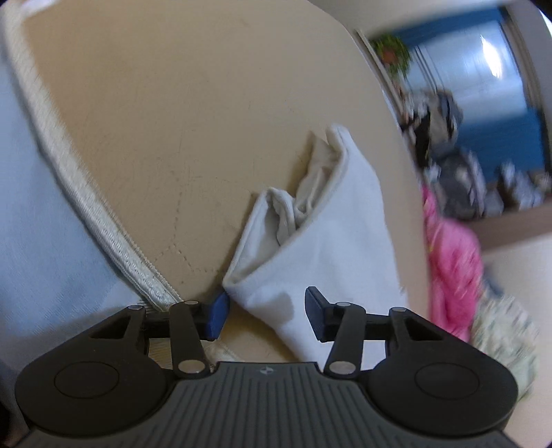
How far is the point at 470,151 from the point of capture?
1.840 m

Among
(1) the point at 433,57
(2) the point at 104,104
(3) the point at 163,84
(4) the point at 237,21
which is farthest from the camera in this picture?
(1) the point at 433,57

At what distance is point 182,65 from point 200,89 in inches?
0.93

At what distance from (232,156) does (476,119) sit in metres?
2.782

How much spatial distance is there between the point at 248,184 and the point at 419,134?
2.034m

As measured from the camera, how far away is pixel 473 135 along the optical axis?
1.744 m

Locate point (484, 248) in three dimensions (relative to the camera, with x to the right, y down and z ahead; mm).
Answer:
(1893, 117, 1700)

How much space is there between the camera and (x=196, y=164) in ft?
0.472

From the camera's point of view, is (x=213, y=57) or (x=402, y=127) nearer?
(x=213, y=57)

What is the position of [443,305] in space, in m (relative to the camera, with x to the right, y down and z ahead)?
(0.826, 0.335, 1.005)

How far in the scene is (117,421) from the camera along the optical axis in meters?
0.037

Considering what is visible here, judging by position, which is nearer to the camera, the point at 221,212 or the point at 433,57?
the point at 221,212

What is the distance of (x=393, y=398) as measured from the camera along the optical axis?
4.7 cm

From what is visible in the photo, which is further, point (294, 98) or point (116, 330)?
point (294, 98)

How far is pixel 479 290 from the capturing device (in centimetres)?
109.8

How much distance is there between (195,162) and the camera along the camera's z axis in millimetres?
144

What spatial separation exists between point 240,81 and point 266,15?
204mm

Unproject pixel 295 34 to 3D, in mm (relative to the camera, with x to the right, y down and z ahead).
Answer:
(39, -338, 330)

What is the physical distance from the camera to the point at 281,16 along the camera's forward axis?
1.030 ft

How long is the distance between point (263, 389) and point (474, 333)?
4.705 ft

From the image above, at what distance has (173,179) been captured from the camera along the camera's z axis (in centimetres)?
13.1

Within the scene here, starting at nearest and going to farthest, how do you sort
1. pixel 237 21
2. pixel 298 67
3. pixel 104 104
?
1. pixel 104 104
2. pixel 237 21
3. pixel 298 67

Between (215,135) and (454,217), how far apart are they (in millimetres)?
2376
